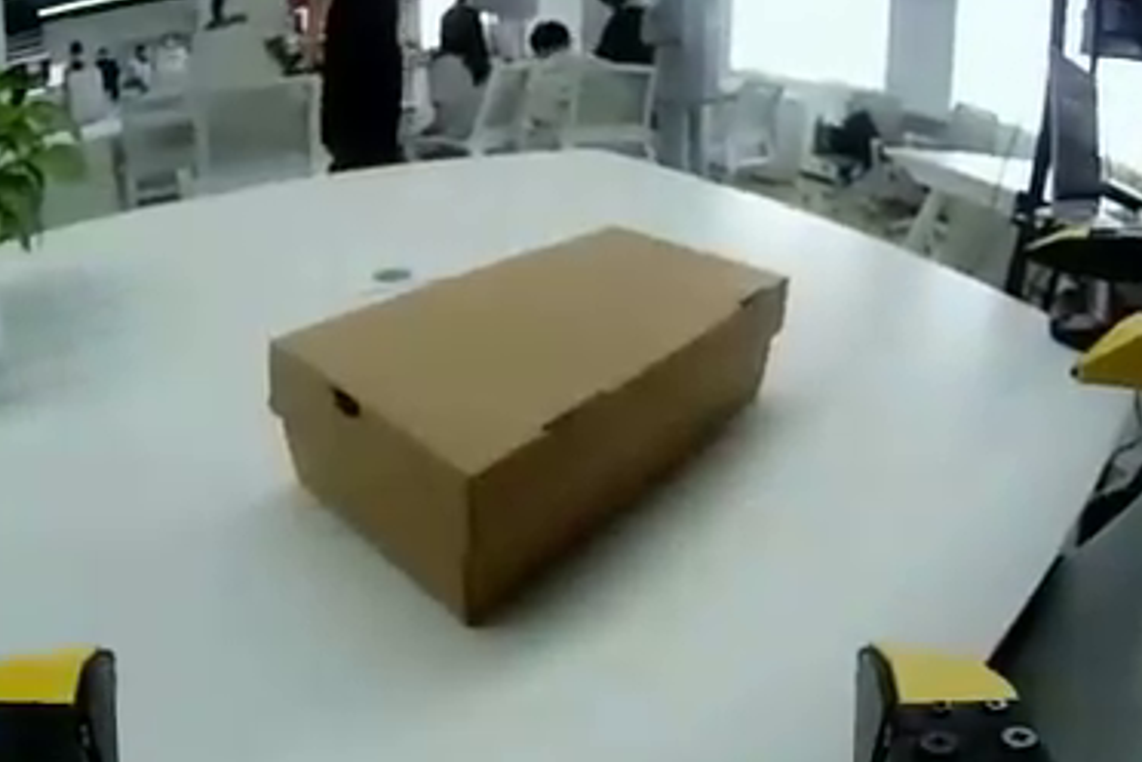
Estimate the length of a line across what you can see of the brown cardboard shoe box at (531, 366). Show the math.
Real size ≈ 16.9 cm
Edge pixels: (457, 273), (635, 497)
Size in pixels = √((635 - 457)² + (497 - 273)²) = 286 px
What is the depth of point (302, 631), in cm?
27.5
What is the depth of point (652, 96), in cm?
297.1
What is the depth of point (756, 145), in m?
3.430
